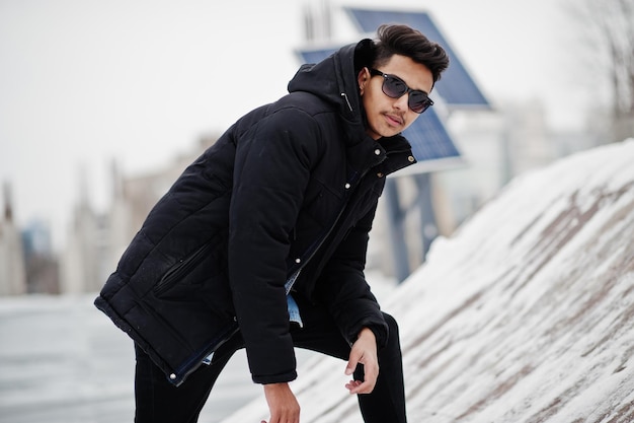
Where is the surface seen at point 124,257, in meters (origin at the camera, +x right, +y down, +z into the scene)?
(-0.59, 0.14, 2.42)

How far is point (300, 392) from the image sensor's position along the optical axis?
5.03 meters

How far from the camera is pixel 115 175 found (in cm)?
6519

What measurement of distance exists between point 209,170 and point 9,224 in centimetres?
5074

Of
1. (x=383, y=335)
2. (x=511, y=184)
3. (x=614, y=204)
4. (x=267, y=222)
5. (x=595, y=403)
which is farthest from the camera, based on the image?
(x=511, y=184)

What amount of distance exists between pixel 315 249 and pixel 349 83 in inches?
20.4

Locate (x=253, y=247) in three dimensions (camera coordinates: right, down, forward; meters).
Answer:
(-0.18, 0.10, 2.20)

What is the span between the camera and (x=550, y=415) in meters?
3.40

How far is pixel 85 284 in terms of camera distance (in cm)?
6625

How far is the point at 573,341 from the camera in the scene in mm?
4051

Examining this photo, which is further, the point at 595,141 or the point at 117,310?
the point at 595,141

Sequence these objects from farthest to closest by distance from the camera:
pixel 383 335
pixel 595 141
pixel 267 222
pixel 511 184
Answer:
pixel 595 141
pixel 511 184
pixel 383 335
pixel 267 222

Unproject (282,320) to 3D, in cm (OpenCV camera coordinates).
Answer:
(-10, 30, 223)

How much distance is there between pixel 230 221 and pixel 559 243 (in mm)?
3713

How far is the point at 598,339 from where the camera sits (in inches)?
152

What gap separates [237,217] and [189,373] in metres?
0.53

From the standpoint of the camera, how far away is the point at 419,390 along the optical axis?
4.37 meters

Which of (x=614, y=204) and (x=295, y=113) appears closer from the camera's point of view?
(x=295, y=113)

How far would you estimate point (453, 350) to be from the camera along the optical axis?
479cm

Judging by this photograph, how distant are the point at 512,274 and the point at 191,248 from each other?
11.9ft

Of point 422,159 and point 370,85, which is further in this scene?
point 422,159

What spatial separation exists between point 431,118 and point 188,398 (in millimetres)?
10346

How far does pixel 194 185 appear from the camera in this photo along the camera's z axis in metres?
2.43
